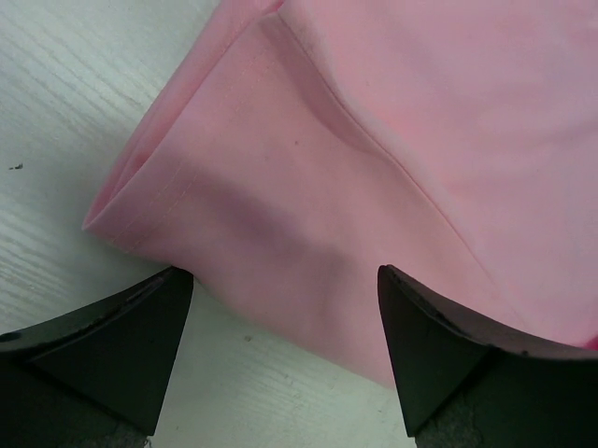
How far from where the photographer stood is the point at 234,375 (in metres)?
0.170

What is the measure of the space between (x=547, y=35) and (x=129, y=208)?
25.1cm

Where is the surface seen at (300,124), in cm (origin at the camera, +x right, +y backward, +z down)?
(0.1, -16.1, -4.5)

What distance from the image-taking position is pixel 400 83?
180mm

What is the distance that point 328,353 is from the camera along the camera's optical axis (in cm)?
19.1

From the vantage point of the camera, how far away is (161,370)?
117 millimetres

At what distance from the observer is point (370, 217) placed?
0.612 feet

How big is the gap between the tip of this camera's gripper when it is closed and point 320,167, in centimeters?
5.2

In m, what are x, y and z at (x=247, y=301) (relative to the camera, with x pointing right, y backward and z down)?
(-0.022, -0.165, 0.033)

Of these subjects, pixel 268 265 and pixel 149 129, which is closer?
pixel 149 129

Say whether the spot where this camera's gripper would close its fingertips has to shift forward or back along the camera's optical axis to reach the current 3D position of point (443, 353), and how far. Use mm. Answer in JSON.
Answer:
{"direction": "back", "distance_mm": 68}

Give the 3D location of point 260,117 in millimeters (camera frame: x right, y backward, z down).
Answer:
(-15, -153, -46)

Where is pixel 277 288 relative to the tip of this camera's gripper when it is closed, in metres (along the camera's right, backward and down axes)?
(-0.004, -0.021, 0.011)

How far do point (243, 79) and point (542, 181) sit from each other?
21.0 cm

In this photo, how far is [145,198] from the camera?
0.136 metres

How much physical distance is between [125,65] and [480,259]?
21.6 cm

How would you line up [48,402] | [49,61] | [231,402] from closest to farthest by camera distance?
[48,402], [49,61], [231,402]

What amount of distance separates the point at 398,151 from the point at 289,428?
15.4cm

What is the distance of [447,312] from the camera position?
0.093 m

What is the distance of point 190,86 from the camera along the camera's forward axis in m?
0.139

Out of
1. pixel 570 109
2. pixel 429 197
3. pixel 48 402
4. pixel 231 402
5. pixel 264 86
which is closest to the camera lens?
pixel 48 402

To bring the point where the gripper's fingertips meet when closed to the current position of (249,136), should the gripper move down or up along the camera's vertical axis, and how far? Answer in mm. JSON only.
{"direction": "up", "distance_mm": 55}

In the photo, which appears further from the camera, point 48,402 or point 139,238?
point 139,238

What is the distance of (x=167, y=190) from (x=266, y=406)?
0.379ft

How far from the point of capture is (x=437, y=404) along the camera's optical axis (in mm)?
85

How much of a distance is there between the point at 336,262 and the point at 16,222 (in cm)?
13.1
